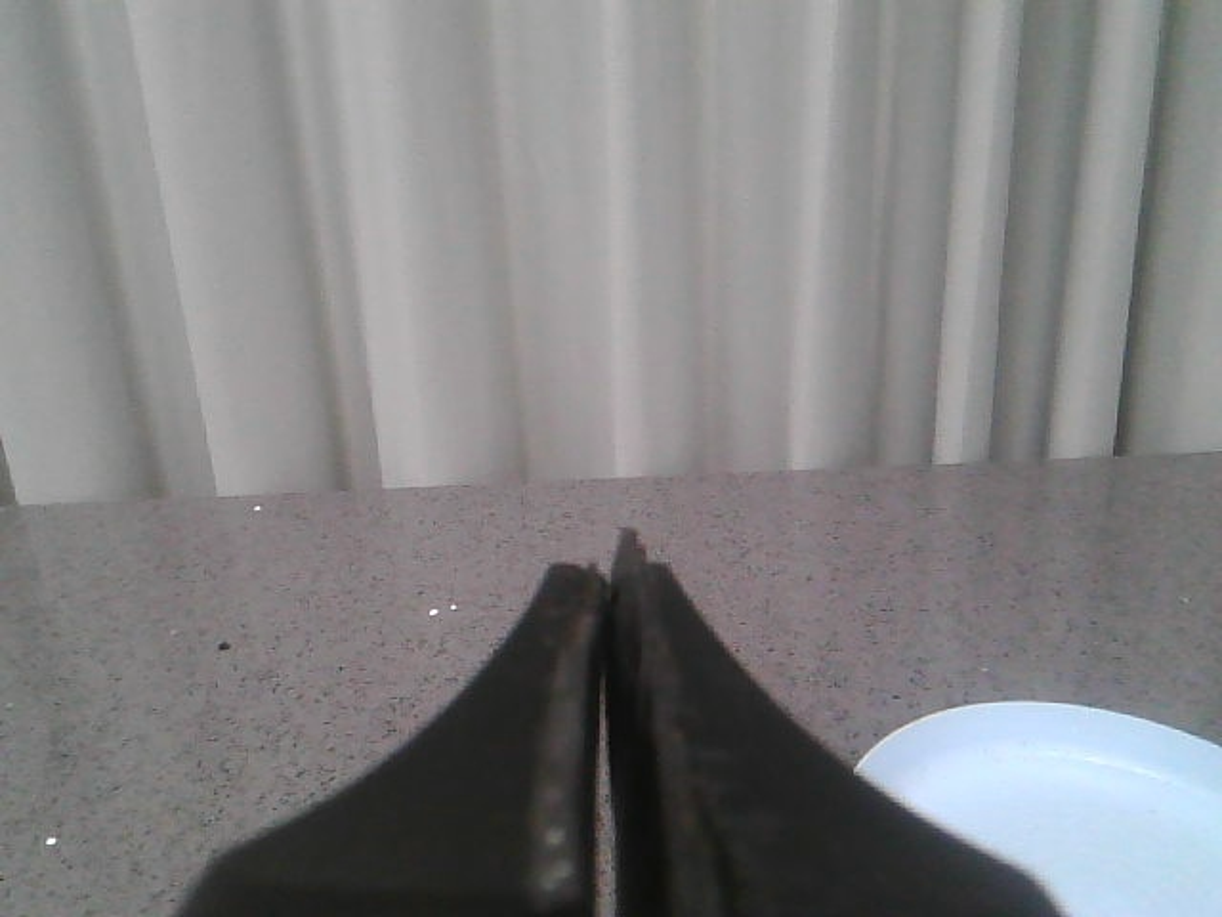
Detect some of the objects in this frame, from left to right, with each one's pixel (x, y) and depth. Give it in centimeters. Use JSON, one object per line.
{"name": "white curtain", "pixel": [247, 245], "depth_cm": 66.5}
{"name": "white plate", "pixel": [1116, 814], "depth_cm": 37.1}

